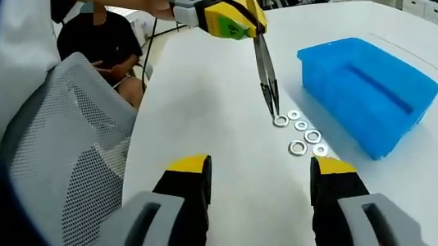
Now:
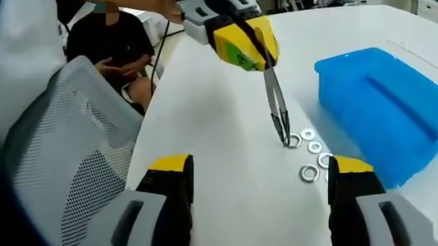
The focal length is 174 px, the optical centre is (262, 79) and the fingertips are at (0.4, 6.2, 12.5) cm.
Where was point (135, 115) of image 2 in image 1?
[130, 109]
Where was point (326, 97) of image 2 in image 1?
[308, 82]
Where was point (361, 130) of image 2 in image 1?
[343, 109]
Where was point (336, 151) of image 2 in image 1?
[321, 128]
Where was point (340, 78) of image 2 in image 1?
[322, 65]
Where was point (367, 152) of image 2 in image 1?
[350, 128]
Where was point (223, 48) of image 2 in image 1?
[214, 23]
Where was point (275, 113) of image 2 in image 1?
[265, 82]
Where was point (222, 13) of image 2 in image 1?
out of view
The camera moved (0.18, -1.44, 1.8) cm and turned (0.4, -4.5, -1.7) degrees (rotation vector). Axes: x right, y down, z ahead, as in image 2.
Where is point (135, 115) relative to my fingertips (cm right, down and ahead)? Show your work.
Match in image 1: (130, 109)
Lens distortion: too large to triangulate
Depth ≈ 22.6 cm
Right of the camera ≈ -20.9 cm
Down from the camera ≈ 5.9 cm
From the fingertips = (right, down, depth) - fingertips = (-20.9, 5.9, 22.6) - (0.4, 6.2, 12.5) = (-21.3, -0.3, 10.1) cm
Between the fingers? no
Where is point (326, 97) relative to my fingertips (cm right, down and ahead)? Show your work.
Match in image 1: (308, 82)
Lens distortion: too large to triangulate
Depth ≈ 19.8 cm
Right of the camera ≈ 7.6 cm
Down from the camera ≈ 2.2 cm
From the fingertips = (right, down, depth) - fingertips = (7.6, 2.2, 19.8) - (0.4, 6.2, 12.5) = (7.2, -4.0, 7.3) cm
Between the fingers? no
